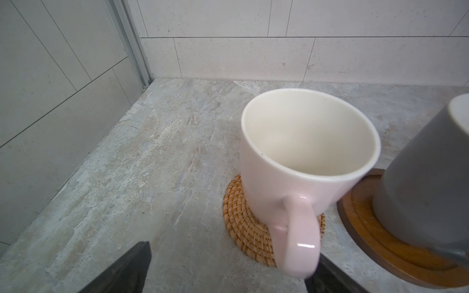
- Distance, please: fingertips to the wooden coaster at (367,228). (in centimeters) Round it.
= 16
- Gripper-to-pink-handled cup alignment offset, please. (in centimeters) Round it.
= right 7, up 4
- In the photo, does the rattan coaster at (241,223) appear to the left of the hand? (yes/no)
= No.
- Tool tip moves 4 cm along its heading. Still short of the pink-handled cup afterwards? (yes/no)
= Yes.
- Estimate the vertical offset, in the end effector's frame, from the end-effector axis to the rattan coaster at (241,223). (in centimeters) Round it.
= down 5
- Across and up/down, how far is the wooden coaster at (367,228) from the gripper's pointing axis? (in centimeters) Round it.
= right 14, down 4
